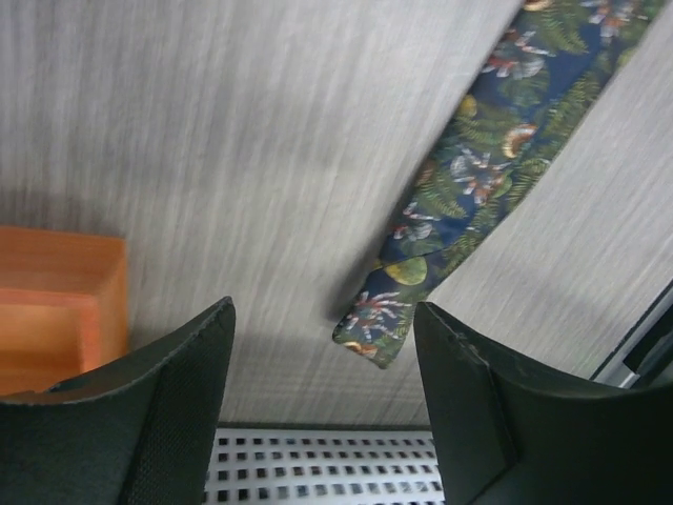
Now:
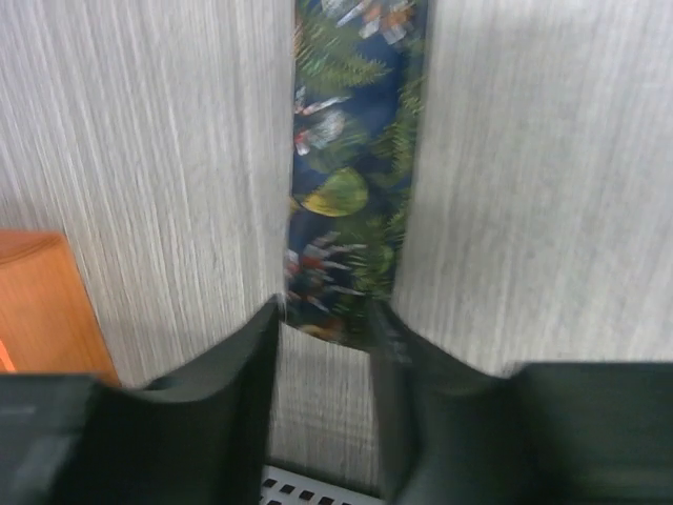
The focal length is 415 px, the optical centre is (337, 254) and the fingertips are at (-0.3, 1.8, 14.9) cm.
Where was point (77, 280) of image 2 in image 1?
[125, 288]
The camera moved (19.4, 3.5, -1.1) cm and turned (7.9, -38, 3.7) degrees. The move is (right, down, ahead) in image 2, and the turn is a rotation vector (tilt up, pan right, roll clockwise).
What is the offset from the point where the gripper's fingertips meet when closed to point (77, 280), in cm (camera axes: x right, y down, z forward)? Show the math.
In image 1: (125, 288)
Lens distortion: small
Corrected for the turn = (125, 288) rotated by (-7.9, 38, -3.7) degrees = (421, 347)
Disparity in x = 421 - 77 = 344 px
Pixels from centre = 421 - 337 = 84 px
Depth = (focal length · move right - pixels from centre · move ahead) / disparity = (415 · 19.4 - 84 · (-1.1)) / 344 = (8051 - (-92.4)) / 344 = 8143.4 / 344 = 23.7 cm
Right of the camera ≈ -15.1 cm
Down from the camera ≈ 1.5 cm
Offset = (right, down, depth) - fingertips = (-15.1, 1.5, 23.7) - (-0.3, 1.8, 14.9) = (-14.8, -0.3, 8.8) cm
Would the fingertips close on that exact spot? no
